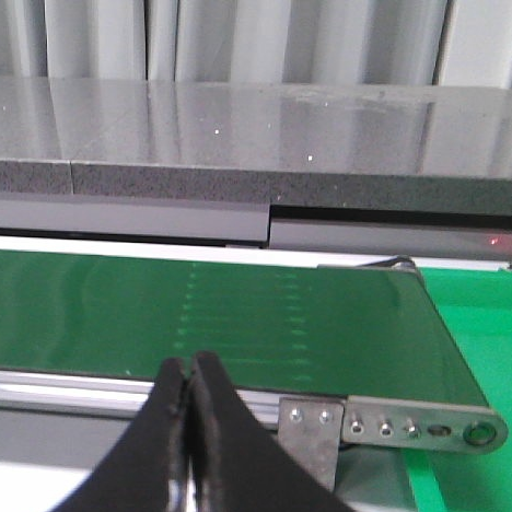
the metal bracket at (310, 426) offset left or right ... Right by 65 mm.
the metal bracket at (310, 426) distance along gripper axis ... 147 mm.
up-down alignment to the metal bracket at (310, 426), tool frame ... Down by 124 mm.
